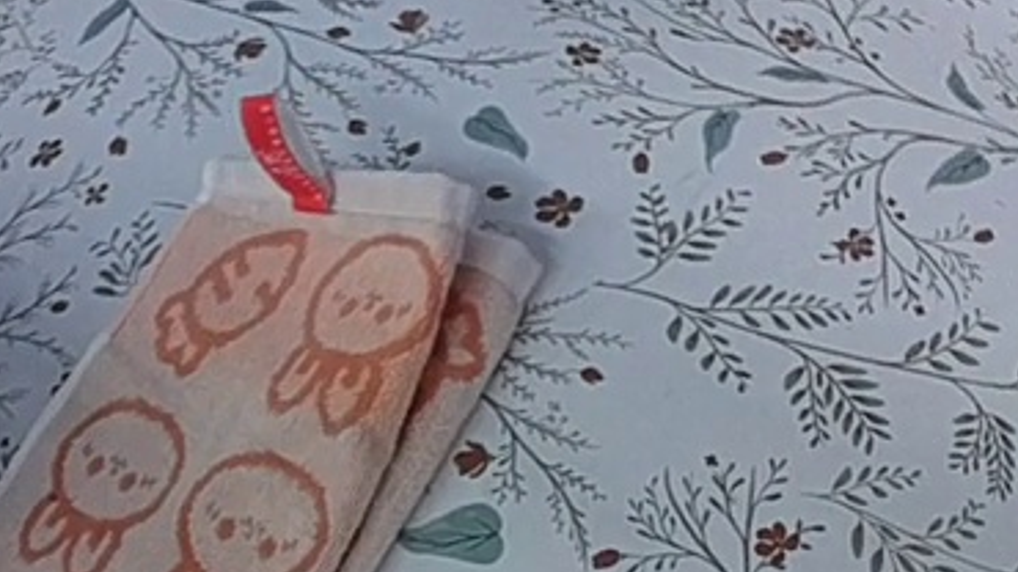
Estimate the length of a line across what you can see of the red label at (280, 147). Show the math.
Physical size ≈ 4.8 cm
Edge pixels: (248, 98), (324, 212)
Size in pixels = √((324 - 248)² + (212 - 98)²) = 137 px
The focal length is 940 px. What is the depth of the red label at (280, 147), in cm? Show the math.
Distance = focal length · physical size / size in pixels = 940 · 4.8 / 137 = 32.9 cm
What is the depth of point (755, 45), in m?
0.369
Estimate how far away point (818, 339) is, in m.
0.298
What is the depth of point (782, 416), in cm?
28.5
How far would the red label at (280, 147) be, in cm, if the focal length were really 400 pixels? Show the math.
Distance = focal length · physical size / size in pixels = 400 · 4.8 / 137 = 14.0 cm
